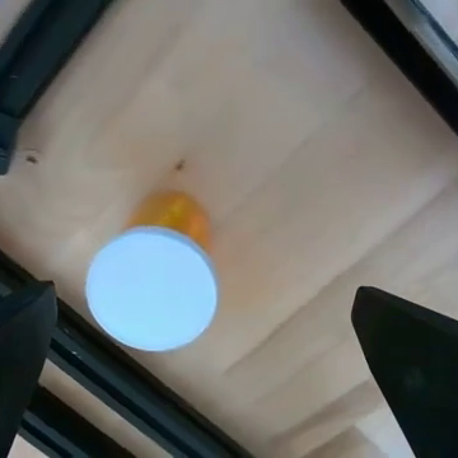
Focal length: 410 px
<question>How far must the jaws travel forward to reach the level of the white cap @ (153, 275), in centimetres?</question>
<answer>2.7</answer>
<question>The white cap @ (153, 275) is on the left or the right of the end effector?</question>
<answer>left</answer>
